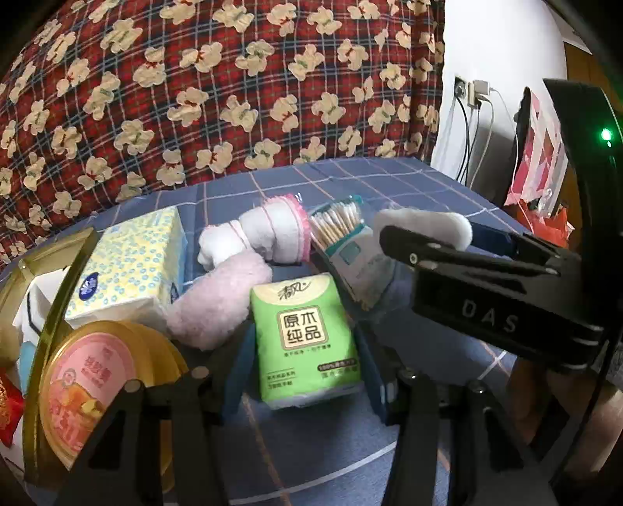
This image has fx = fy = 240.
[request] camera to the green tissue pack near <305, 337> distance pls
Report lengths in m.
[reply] approx. 0.109 m
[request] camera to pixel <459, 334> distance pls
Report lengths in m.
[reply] approx. 0.159 m
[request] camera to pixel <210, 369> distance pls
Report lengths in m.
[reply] approx. 0.077 m
